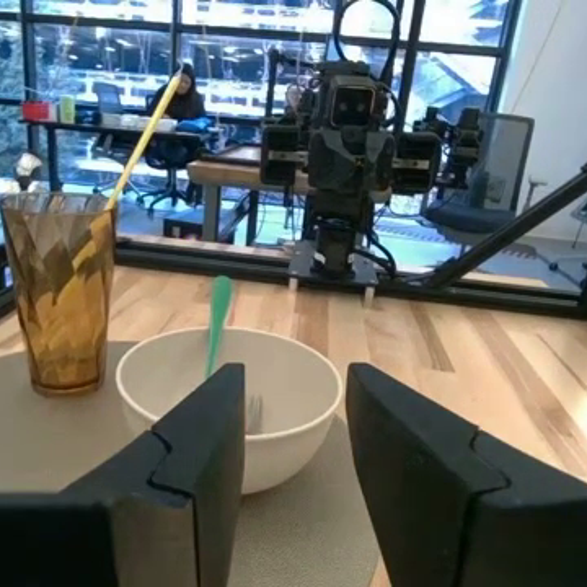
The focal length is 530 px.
1. If a scanner moves across this frame left to right, which of the green handle or the amber cup gets scanned earlier?
the amber cup
2. For the amber cup to come early in a sideways sweep across the picture, which side should the sweep start on, left or right?
left
